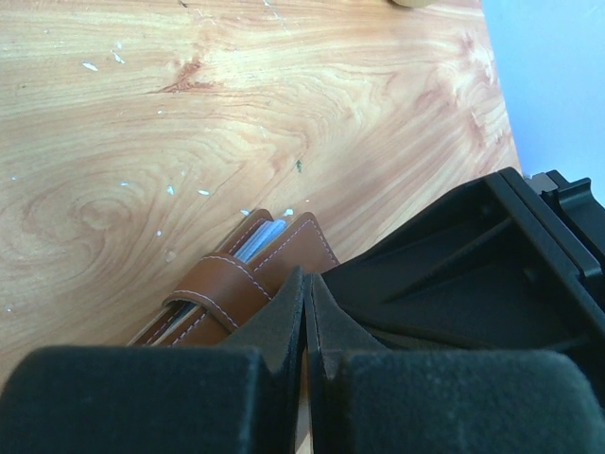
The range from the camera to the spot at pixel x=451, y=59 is 397 mm.
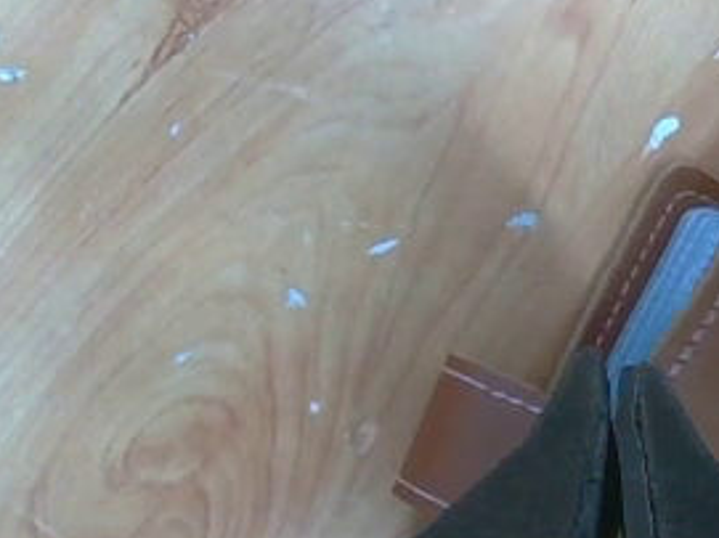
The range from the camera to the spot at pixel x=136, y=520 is 168 mm.
